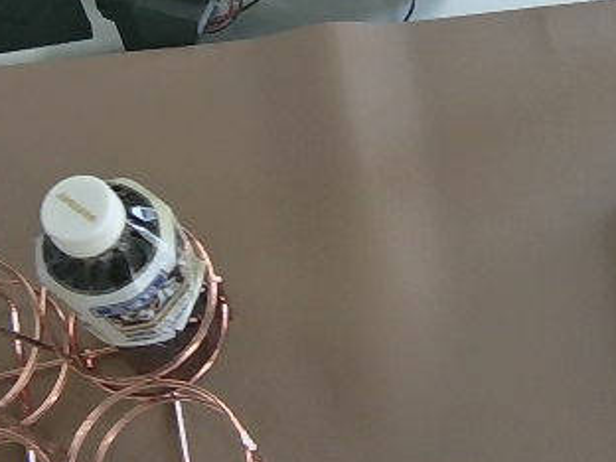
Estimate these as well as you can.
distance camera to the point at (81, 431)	0.550 meters
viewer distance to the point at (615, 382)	0.556 meters
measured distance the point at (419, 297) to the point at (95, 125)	0.243 meters
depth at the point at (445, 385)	0.558 meters
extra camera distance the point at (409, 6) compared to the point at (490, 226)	0.168 meters
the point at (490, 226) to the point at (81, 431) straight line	0.279 meters
